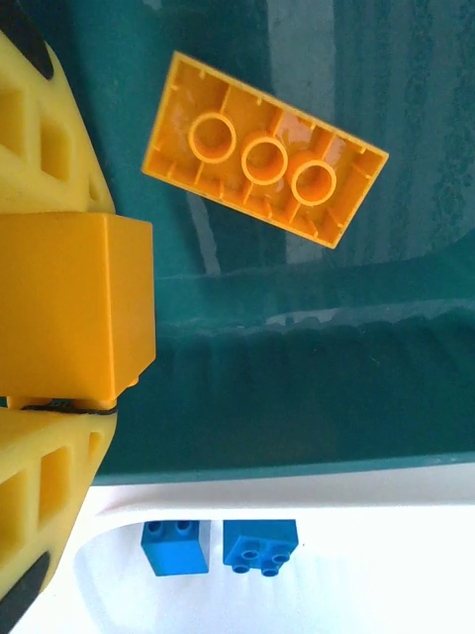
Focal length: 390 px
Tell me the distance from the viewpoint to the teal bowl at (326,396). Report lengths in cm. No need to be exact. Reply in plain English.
The distance from the camera to the teal bowl at (326,396) is 14 cm.

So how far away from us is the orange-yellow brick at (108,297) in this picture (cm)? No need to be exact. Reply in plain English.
From the look of it, the orange-yellow brick at (108,297) is 7 cm from the camera.

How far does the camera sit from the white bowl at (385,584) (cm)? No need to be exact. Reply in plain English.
The white bowl at (385,584) lies at roughly 25 cm from the camera.

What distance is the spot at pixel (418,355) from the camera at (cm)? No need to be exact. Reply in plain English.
Looking through the camera, the spot at pixel (418,355) is about 15 cm away.

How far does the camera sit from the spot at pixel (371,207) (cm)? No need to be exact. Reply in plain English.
Along the camera's viewing axis, the spot at pixel (371,207) is 14 cm out.

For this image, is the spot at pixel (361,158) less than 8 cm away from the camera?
No.

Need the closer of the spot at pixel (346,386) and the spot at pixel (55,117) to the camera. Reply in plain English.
In the depth comparison of the spot at pixel (346,386) and the spot at pixel (55,117), the closer one is the spot at pixel (55,117).

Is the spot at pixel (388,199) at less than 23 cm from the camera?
Yes.

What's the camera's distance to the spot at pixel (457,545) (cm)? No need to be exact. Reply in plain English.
The distance from the camera to the spot at pixel (457,545) is 26 cm.

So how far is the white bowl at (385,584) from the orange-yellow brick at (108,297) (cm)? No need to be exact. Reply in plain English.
The direct distance between the white bowl at (385,584) and the orange-yellow brick at (108,297) works out to 28 cm.

